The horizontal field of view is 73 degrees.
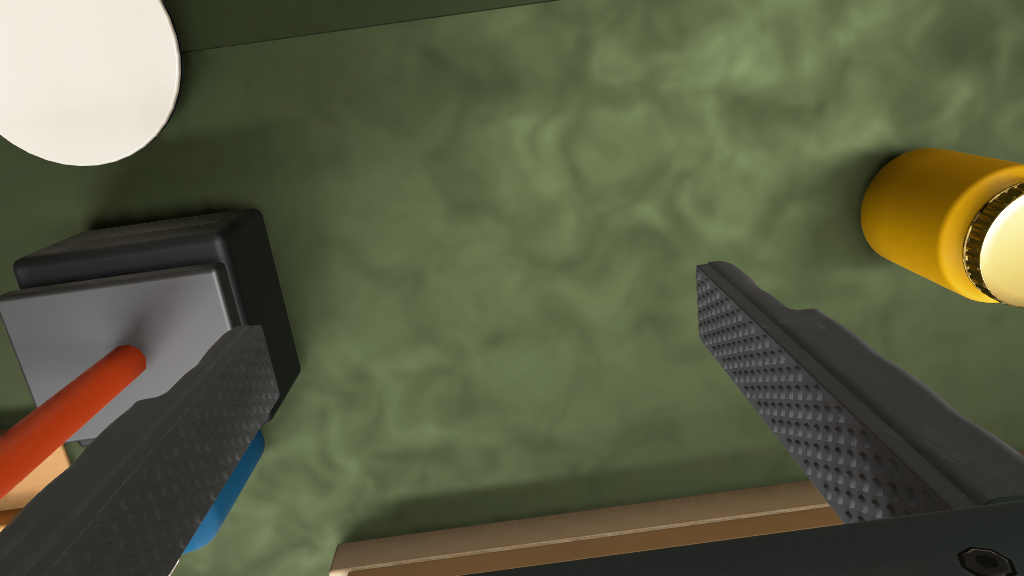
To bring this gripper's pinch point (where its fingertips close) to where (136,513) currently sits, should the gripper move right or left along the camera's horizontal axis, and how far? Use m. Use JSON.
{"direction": "left", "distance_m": 0.061}

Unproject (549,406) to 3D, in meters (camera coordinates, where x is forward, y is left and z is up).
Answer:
(0.666, -0.036, -0.114)

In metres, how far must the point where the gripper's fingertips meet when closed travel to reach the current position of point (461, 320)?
0.429

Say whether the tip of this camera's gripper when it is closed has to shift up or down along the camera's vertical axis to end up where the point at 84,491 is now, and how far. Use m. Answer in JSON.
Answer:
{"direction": "down", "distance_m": 0.023}

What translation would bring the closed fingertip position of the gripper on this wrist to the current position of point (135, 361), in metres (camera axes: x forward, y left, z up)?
(0.282, 0.259, -0.039)

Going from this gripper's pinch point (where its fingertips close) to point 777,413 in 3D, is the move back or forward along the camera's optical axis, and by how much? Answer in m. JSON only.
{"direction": "back", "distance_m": 0.056}

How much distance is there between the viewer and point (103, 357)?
1.571 ft

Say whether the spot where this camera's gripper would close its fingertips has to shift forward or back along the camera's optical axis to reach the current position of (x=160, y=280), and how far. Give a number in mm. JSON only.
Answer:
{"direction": "forward", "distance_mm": 277}

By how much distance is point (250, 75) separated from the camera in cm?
56.3

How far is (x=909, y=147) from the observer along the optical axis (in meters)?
0.601

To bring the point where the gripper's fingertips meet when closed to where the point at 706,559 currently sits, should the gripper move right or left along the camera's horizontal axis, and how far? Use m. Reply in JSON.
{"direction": "right", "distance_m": 0.029}

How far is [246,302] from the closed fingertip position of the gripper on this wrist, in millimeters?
377

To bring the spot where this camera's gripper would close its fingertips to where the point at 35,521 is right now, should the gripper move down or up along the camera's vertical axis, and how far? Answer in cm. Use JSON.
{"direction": "down", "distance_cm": 2.7}

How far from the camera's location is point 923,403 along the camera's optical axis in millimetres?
116

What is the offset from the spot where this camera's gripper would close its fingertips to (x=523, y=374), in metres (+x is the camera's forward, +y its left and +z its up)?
(0.447, -0.019, -0.069)

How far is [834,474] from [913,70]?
1.894 ft

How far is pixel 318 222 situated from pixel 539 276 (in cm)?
20.1

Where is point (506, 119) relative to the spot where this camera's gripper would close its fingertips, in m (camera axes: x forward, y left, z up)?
(0.374, -0.004, 0.155)

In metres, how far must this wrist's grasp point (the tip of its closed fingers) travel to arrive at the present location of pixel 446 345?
0.440

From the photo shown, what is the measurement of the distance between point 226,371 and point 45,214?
0.536m
